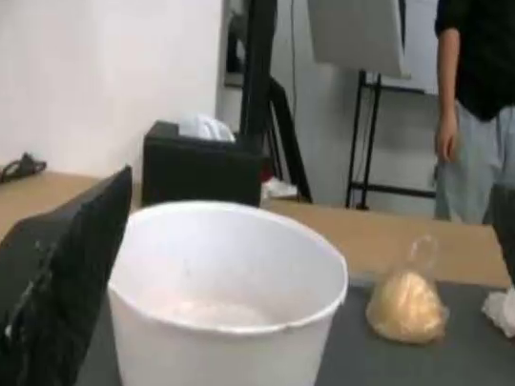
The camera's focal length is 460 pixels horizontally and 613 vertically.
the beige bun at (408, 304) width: 8.8 cm.
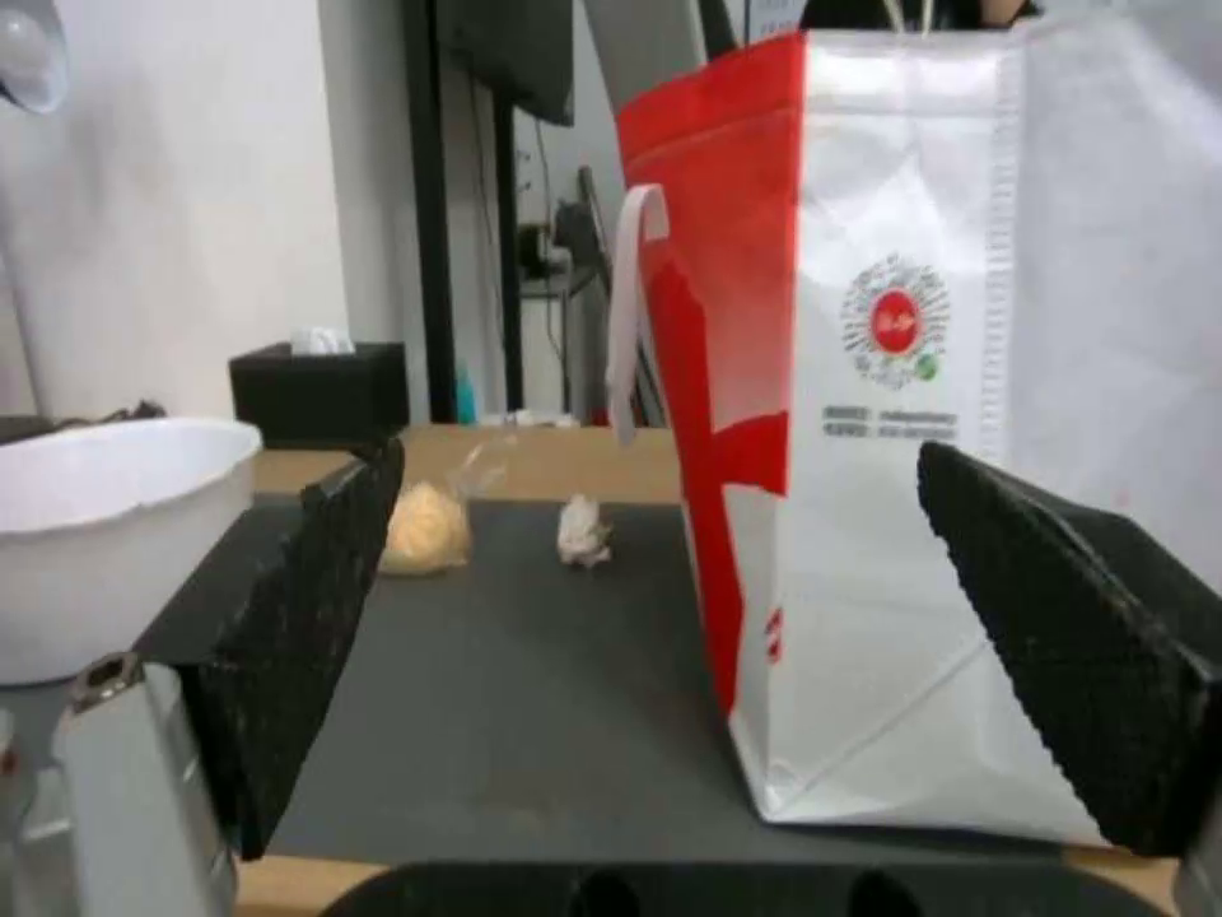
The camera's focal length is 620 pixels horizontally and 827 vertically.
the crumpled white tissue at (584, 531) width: 4.5 cm.
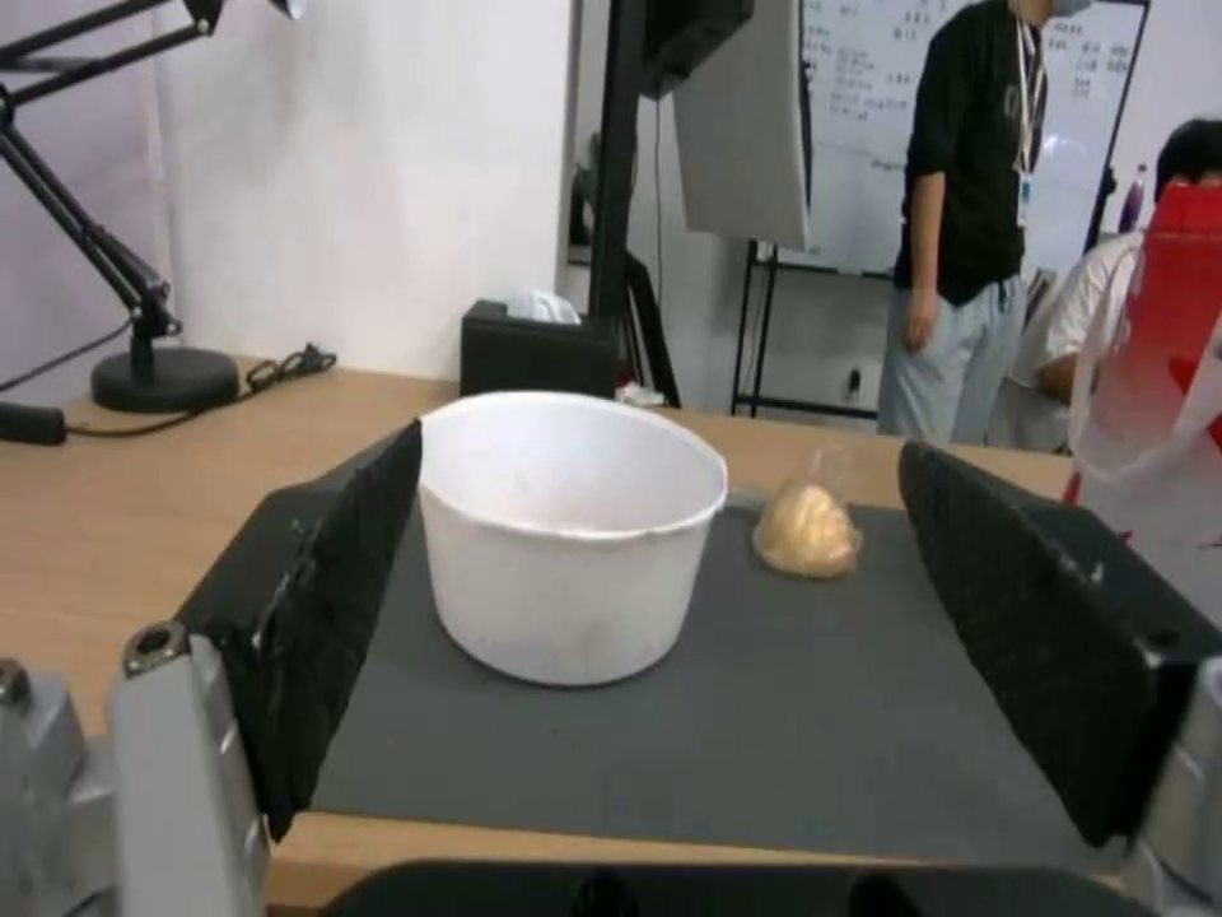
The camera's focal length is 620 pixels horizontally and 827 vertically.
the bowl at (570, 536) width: 17.8 cm.
